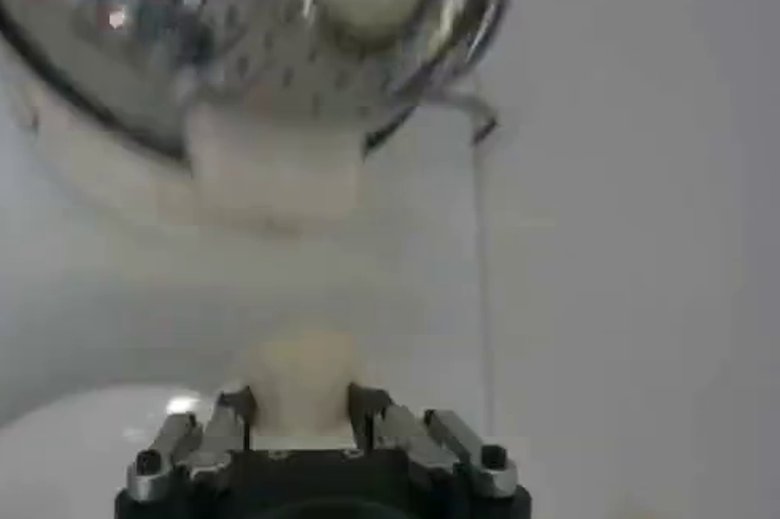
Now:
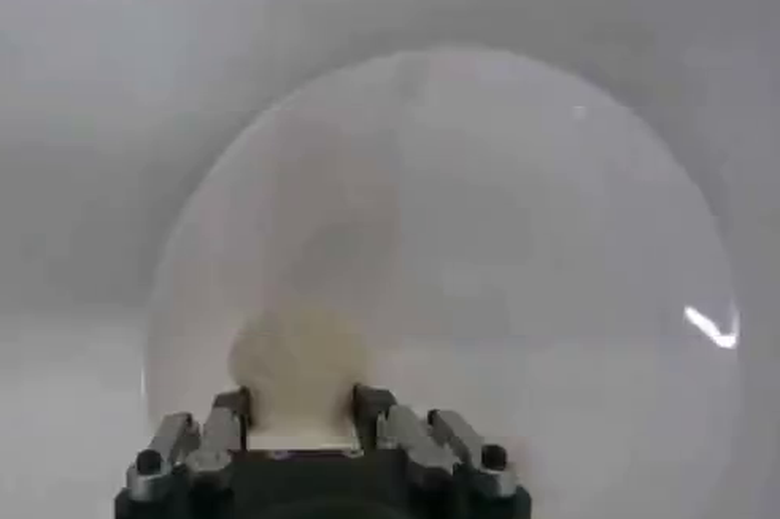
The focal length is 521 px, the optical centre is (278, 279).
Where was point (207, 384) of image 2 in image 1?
out of view
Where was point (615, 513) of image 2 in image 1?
out of view
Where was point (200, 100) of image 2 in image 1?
out of view
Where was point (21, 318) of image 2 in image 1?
out of view
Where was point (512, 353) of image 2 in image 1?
out of view
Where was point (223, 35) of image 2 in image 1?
out of view
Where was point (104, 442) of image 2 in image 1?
out of view
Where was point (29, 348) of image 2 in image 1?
out of view
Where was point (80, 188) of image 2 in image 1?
out of view
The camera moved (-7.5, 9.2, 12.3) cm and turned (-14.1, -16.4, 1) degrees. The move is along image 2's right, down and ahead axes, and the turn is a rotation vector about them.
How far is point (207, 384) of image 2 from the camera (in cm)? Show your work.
In image 1: out of view, so can't triangulate
Estimated depth ≈ 26.4 cm
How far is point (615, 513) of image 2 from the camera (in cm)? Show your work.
In image 1: out of view, so can't triangulate
Estimated depth ≈ 28.5 cm
